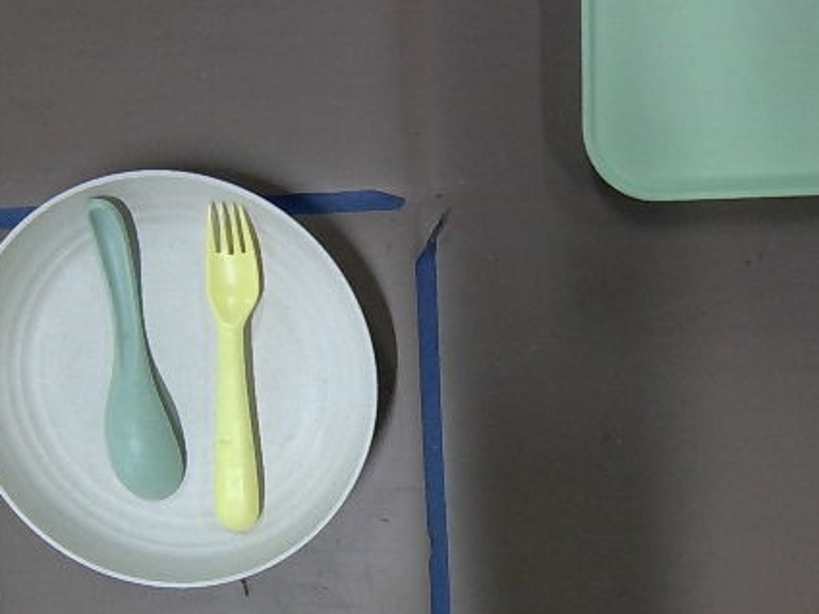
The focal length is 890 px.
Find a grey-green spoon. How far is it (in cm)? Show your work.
Position in the image: (140, 427)
Opposite edges: (90, 202), (156, 498)
Apparent span = √((156 - 90)² + (498 - 202)²) = 303 px
Real span ≈ 15.5 cm
Distance = focal length · real span / apparent span = 890 · 15.5 / 303 = 45.5 cm
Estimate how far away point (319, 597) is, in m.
0.484
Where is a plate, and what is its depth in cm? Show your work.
Position in the image: (37, 331)
Opposite edges: (168, 172), (168, 586)
Apparent span = 586 - 172 = 414 px
Real span ≈ 21.4 cm
Distance = focal length · real span / apparent span = 890 · 21.4 / 414 = 46.0 cm
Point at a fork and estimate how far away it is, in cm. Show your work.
Position in the image: (234, 269)
Opposite edges: (234, 205), (234, 530)
Apparent span = 530 - 205 = 325 px
Real span ≈ 16.6 cm
Distance = focal length · real span / apparent span = 890 · 16.6 / 325 = 45.5 cm
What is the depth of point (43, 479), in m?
0.465
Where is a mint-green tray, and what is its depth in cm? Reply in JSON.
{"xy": [771, 56], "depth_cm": 42.9}
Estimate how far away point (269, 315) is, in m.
0.456
